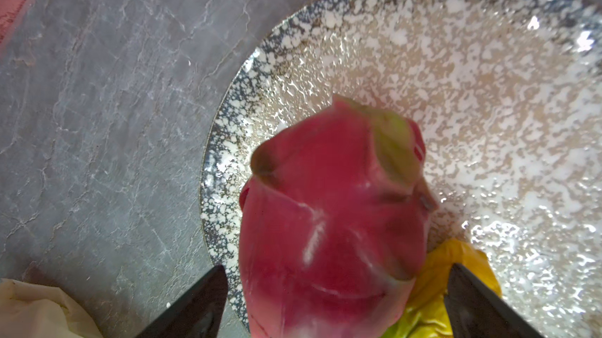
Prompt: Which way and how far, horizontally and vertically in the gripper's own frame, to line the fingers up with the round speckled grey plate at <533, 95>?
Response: 10.7 cm to the right, then 5.4 cm up.

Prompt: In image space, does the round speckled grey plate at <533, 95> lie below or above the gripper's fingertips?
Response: Above.

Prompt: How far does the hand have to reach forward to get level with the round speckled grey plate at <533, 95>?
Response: 6.4 cm.

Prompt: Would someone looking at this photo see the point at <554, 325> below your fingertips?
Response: Yes.

